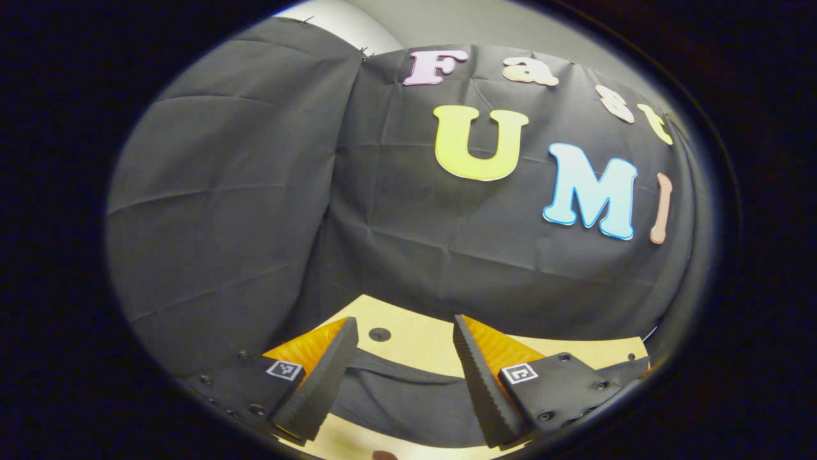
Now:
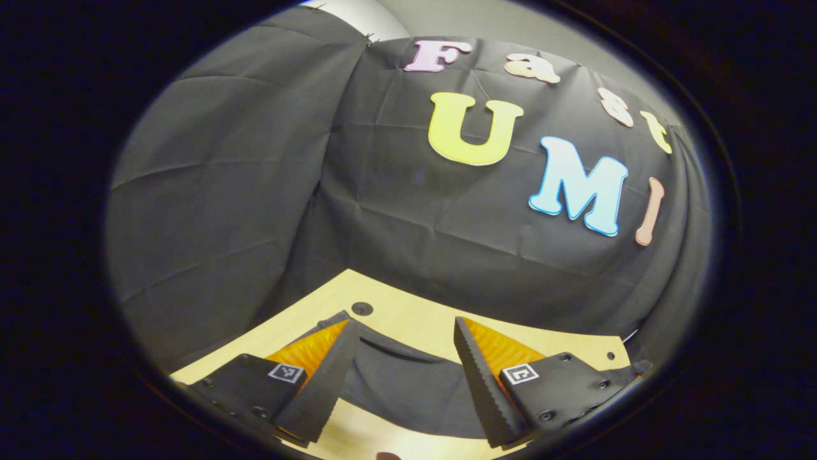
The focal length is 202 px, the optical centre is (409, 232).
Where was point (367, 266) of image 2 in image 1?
[382, 291]
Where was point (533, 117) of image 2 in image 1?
[538, 124]
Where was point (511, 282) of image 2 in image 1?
[531, 297]
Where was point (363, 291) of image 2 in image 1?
[380, 316]
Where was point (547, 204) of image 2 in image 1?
[562, 215]
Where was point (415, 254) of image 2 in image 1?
[431, 276]
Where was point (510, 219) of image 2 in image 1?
[526, 233]
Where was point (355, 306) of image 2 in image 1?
[372, 332]
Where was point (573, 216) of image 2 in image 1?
[588, 224]
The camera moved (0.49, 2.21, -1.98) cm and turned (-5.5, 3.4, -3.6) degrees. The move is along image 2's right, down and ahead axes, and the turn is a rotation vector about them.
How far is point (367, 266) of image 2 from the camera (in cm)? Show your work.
In image 1: (382, 291)
Lens distortion: too large to triangulate
Depth by eye ~ 102.3 cm
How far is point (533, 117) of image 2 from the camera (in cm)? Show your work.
In image 1: (538, 124)
Lens distortion: too large to triangulate
Depth by eye ~ 47.0 cm
